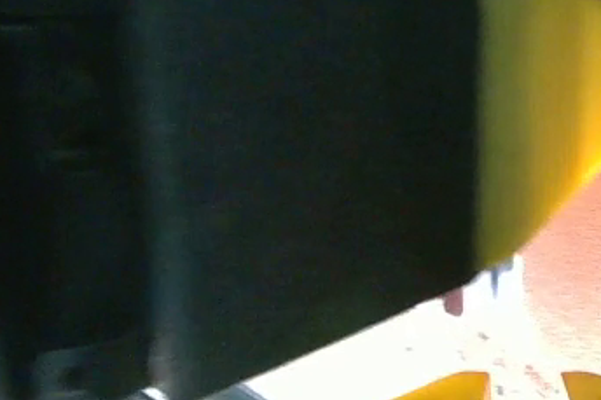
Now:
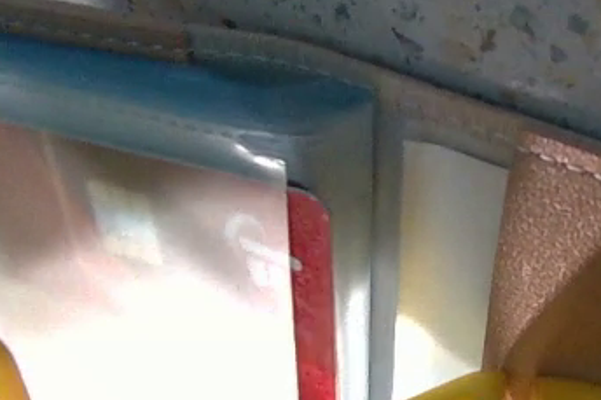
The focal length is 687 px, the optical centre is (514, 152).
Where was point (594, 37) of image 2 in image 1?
out of view
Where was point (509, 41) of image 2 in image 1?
out of view
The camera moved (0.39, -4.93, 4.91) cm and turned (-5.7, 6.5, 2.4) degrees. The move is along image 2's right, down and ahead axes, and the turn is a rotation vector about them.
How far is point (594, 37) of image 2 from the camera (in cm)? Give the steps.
Match in image 1: out of view, so can't triangulate
Estimated depth ≈ 6.8 cm
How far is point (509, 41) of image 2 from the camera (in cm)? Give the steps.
Match in image 1: out of view, so can't triangulate
Estimated depth ≈ 7.2 cm
